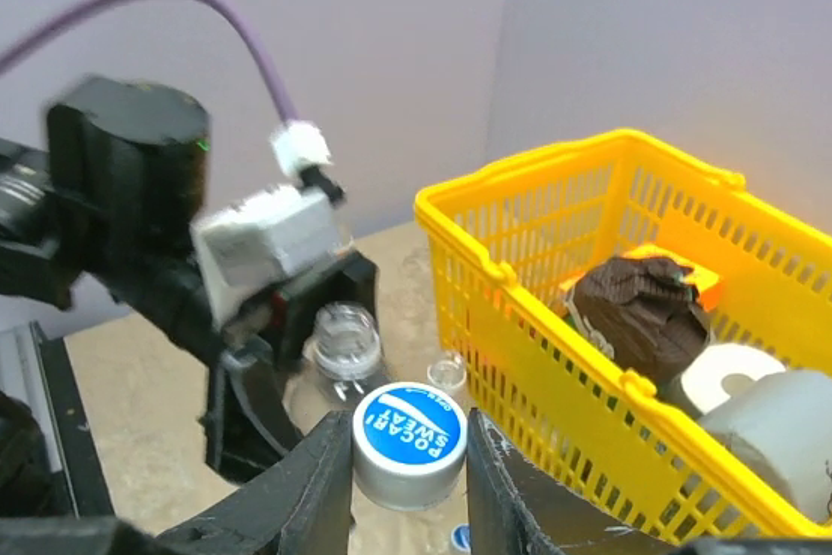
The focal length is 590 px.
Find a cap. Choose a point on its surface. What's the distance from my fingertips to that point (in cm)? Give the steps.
Where the fingertips would meet: pixel (409, 423), depth ≈ 14.9 cm
Cap: pixel (408, 424), depth ≈ 14.1 cm
Ahead = object depth − fingertip depth = 14.1 − 14.9 = -0.8 cm
Right of the fingertips ≈ 0.0 cm
Down from the fingertips ≈ -0.1 cm
Straight-line distance = √(ahead² + right² + down²) = √((-0.8)² + 0.0² + (-0.1)²) = 0.8 cm
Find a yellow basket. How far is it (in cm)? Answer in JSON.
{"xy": [545, 214], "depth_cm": 68.7}
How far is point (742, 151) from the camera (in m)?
0.634
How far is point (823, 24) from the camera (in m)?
0.531
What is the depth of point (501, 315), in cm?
53.7
